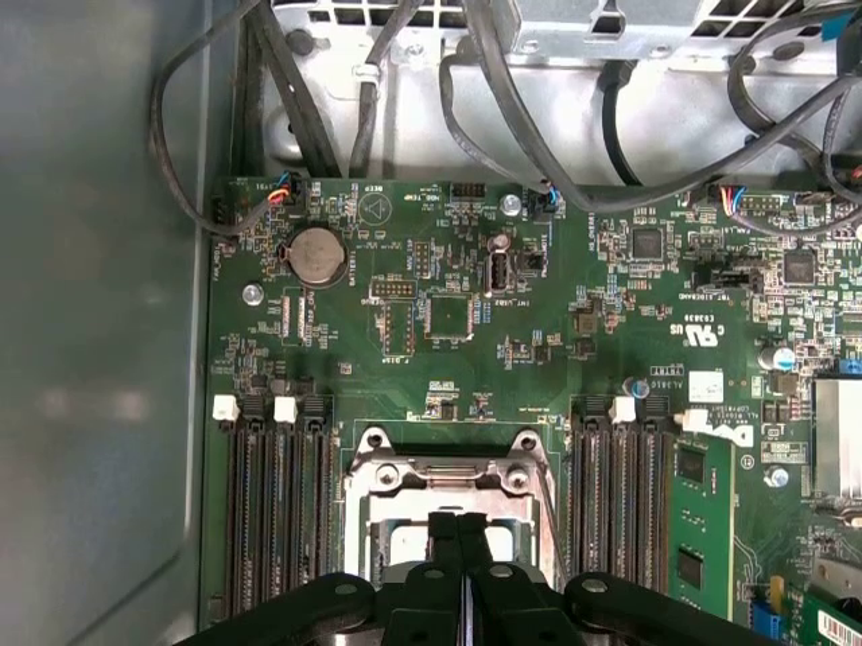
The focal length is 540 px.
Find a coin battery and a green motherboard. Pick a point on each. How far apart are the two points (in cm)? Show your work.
Coin battery: at (319, 253), depth ≈ 19.2 cm
Green motherboard: at (406, 269), depth ≈ 19.8 cm
Gap across the image ≈ 3.1 cm
Depth gap = 19.8 - 19.2 = 0.6 cm
Distance = sqrt(gap across the image^2 + depth gap^2) = sqrt(3.1^2 + 0.6^2) = 3.2 cm
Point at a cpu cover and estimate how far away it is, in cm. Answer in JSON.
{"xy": [445, 483], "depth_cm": 19.0}
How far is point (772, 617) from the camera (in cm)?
18.5
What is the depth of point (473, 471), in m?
0.189
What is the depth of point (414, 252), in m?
0.199
